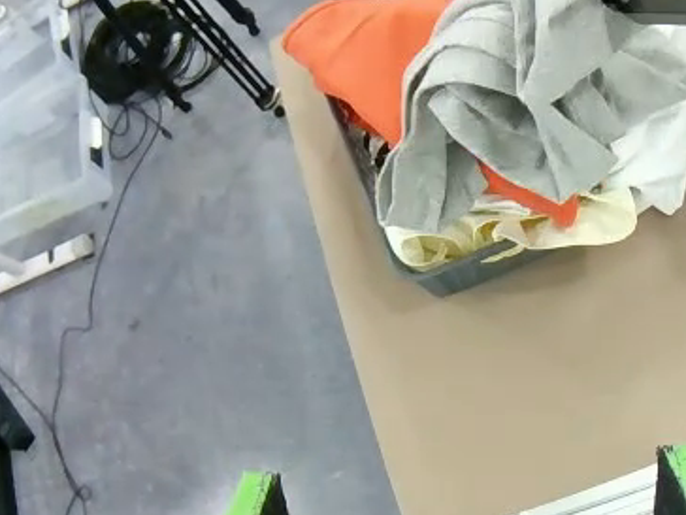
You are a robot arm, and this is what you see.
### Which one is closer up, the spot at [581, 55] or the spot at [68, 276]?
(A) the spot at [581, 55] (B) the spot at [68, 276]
A

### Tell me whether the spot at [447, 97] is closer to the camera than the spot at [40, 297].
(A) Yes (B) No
A

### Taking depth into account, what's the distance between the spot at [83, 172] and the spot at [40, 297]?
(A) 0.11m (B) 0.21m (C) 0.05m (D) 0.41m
D

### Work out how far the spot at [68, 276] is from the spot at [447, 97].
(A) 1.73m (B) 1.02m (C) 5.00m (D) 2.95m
A

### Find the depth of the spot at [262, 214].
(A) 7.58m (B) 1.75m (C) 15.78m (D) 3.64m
B

